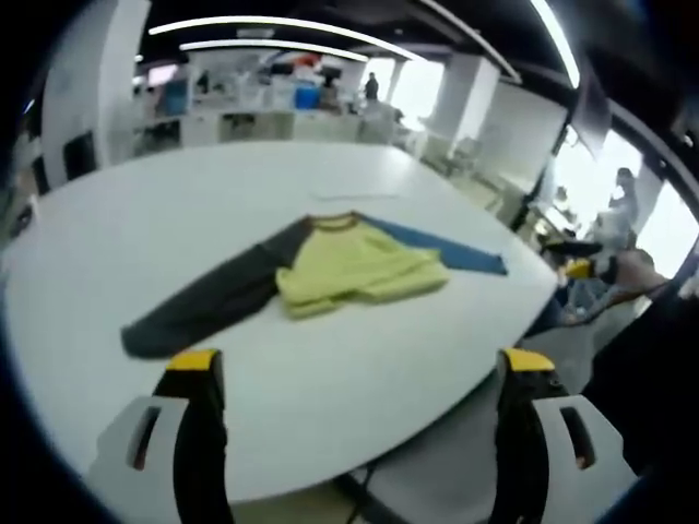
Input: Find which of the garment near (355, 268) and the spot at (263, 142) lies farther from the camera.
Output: It's the spot at (263, 142).
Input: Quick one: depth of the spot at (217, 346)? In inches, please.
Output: 10.4 in, roughly.
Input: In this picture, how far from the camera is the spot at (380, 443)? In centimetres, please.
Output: 22.1 cm.
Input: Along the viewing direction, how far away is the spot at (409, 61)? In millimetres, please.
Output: 4248 mm, roughly.
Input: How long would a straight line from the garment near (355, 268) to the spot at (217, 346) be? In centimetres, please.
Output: 28.4 cm or so.
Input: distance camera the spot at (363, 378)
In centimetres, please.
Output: Depth: 29.0 cm.
